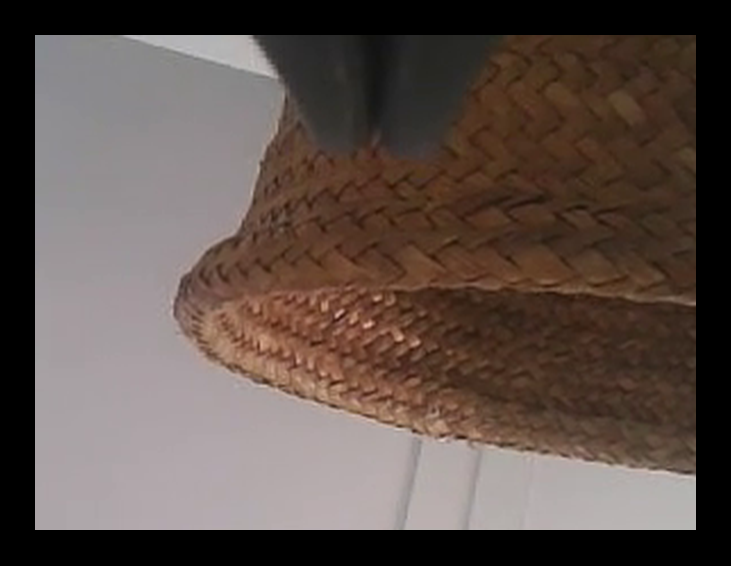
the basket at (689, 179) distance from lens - 9.9 inches.
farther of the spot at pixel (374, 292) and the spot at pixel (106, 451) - The spot at pixel (106, 451).
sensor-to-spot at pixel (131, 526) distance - 38.9 inches.
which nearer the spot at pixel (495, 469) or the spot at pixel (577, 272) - The spot at pixel (577, 272).
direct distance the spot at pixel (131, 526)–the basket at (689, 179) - 32.5 inches.
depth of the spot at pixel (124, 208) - 41.8 inches.
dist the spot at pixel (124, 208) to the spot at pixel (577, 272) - 34.3 inches.
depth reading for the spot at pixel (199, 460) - 39.7 inches.
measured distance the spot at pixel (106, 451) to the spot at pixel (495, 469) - 14.0 inches.
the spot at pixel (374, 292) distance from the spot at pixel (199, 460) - 24.1 inches.
